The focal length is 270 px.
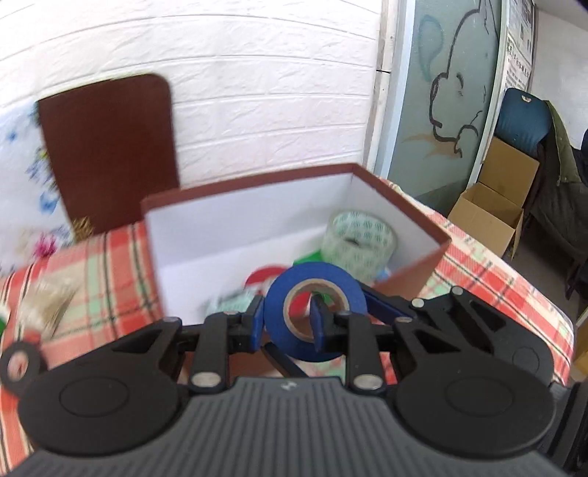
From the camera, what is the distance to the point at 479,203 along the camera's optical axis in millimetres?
1208

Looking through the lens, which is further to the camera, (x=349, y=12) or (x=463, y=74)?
(x=463, y=74)

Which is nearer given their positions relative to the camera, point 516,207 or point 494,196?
point 516,207

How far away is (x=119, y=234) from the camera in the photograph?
37.1 centimetres

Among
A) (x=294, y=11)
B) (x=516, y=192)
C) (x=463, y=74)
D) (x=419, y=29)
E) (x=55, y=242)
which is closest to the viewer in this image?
(x=55, y=242)

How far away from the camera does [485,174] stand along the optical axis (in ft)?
3.87

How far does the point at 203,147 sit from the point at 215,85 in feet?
0.37

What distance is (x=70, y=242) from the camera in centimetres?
35.2

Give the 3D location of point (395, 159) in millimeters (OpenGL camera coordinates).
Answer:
(322, 231, -748)

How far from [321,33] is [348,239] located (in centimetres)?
41.2

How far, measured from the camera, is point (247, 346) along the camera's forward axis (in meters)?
0.10

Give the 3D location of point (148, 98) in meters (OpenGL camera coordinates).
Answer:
(-0.202, 0.204, -0.327)

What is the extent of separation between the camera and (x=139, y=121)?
33.8 centimetres

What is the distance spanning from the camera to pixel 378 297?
5.91 inches

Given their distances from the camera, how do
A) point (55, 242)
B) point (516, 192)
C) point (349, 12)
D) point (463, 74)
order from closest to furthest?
point (55, 242)
point (349, 12)
point (463, 74)
point (516, 192)

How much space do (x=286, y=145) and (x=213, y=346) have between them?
0.52 meters

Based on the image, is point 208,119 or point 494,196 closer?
point 208,119

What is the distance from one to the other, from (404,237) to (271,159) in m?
0.33

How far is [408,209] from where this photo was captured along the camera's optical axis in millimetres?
304

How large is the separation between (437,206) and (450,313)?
3.899ft

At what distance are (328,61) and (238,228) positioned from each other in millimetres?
407

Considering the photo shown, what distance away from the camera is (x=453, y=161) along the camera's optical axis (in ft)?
3.33

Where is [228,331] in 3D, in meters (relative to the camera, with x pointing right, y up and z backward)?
(-0.020, -0.031, -0.087)
